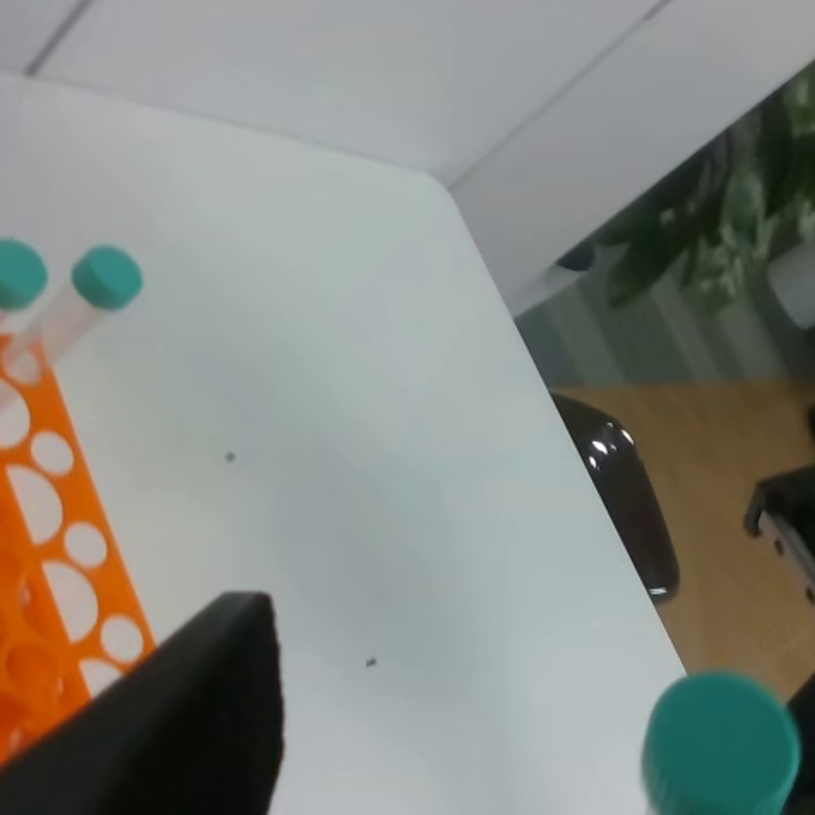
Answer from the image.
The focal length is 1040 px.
[INFO] forward fingertip travel left to the test tube at (107, 279): 26 cm.
[INFO] the test tube at (107, 279) lateral position vs fingertips: Left: 16 cm.
